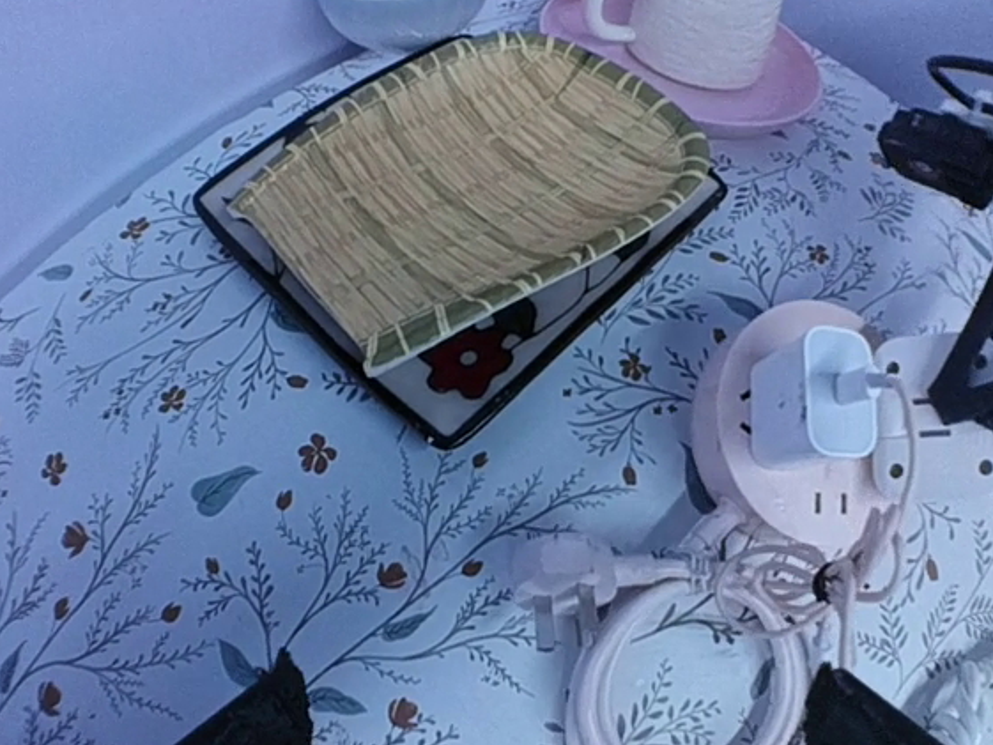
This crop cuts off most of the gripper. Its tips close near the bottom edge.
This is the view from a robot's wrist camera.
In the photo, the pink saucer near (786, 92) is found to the right of the gripper.
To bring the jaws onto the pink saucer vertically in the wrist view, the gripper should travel 12.8 centimeters up.
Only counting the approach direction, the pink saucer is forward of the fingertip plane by 36.1 centimeters.
